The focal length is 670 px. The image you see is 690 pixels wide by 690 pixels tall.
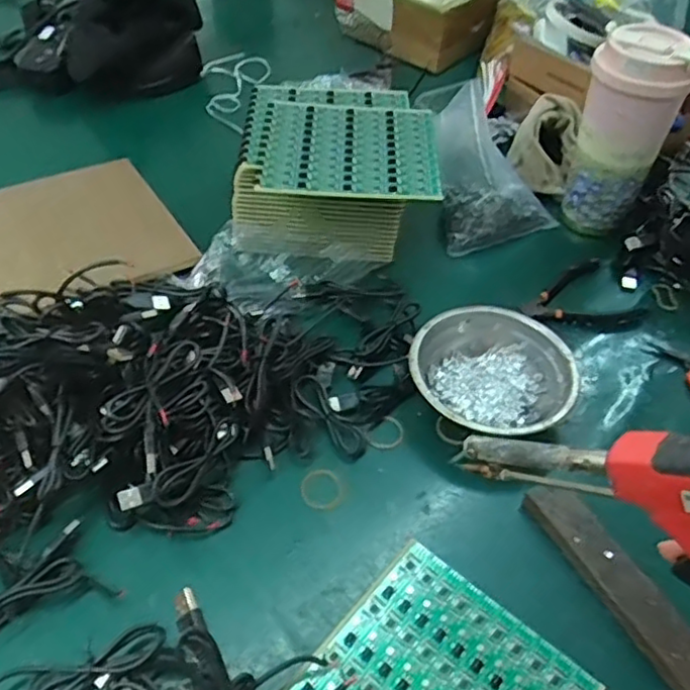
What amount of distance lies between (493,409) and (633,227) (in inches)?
10.61

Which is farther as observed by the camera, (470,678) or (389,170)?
(389,170)

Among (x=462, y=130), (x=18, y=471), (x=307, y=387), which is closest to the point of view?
(x=18, y=471)

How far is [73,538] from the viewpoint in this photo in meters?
0.44

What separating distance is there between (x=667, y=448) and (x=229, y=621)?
0.909 ft

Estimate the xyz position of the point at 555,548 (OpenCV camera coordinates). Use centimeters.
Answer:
(14.3, 13.8, 45.1)

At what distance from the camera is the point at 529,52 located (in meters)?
0.77

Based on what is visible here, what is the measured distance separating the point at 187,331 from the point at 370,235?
198 millimetres

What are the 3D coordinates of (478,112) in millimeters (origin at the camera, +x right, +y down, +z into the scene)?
(129, -224, 636)

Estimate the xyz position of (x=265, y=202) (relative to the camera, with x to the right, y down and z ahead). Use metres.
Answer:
(-0.071, -0.128, 0.598)

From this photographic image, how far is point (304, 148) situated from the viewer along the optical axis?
58.2cm

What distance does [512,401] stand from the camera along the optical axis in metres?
0.52

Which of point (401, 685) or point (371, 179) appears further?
point (371, 179)

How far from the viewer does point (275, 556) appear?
0.44m

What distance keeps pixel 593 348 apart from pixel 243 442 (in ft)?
1.03

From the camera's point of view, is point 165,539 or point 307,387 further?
point 307,387

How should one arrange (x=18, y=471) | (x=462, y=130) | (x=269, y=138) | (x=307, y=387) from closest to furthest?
(x=18, y=471)
(x=307, y=387)
(x=269, y=138)
(x=462, y=130)

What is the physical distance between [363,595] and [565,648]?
0.415 ft

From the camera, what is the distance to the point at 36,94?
812 mm

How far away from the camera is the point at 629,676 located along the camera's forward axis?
1.290ft

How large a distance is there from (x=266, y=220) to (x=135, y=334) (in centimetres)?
18.6

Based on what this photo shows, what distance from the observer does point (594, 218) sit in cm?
64.5

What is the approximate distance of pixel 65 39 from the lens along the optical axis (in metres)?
0.79
